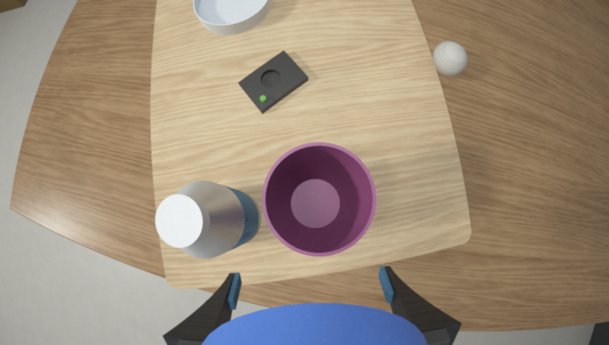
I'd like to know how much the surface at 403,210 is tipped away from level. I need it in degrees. Approx. 0 degrees
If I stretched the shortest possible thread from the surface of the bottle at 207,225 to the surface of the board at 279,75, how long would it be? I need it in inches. Approx. 3.2 inches
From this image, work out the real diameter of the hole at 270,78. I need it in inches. Approx. 0.8 inches
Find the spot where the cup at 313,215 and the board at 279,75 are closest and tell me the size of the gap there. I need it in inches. Approx. 3.1 inches
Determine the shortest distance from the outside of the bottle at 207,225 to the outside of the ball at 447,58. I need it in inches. Approx. 9.3 inches
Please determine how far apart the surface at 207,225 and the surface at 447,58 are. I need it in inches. Approx. 10.8 inches
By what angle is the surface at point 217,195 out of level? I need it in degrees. Approx. 62 degrees
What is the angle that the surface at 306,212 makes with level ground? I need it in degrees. Approx. 0 degrees
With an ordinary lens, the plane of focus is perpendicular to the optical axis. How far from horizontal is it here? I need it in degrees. Approx. 8 degrees
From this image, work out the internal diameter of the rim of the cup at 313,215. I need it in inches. Approx. 2.6 inches
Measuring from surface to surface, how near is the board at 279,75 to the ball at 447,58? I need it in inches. Approx. 5.5 inches
